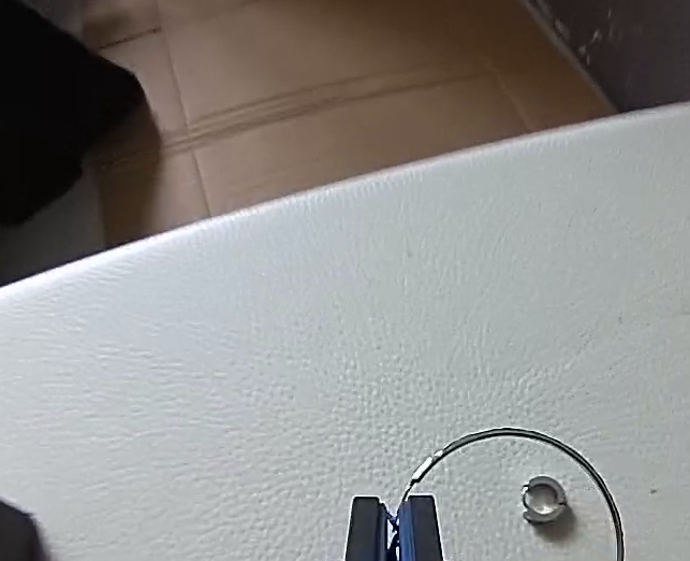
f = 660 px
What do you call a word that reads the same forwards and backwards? A palindrome
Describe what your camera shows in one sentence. A gripper is over a pale, leather-textured surface with a thin metal hoop and a small silver ring-like object on it, and a brown tiled floor and a dark object can be seen beyond the edge.
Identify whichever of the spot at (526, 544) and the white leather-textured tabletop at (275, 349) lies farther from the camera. The white leather-textured tabletop at (275, 349)
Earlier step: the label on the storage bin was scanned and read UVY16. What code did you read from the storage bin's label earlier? UVY16
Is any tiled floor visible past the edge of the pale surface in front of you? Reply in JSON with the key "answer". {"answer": "yes"}
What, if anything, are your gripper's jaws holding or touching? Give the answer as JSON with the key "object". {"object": "thin metal hoop"}
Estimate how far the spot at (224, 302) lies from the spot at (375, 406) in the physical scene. 57mm
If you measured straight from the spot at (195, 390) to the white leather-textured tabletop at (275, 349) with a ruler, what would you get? 27mm
